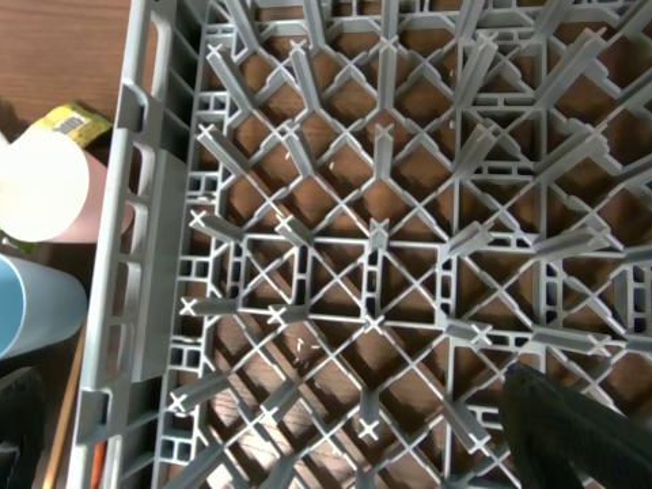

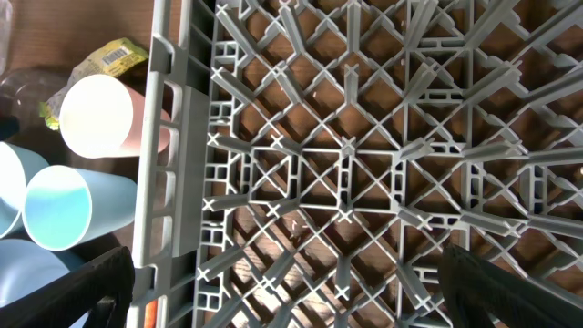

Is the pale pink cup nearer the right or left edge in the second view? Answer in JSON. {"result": "left"}
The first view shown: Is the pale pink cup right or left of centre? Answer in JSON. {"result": "left"}
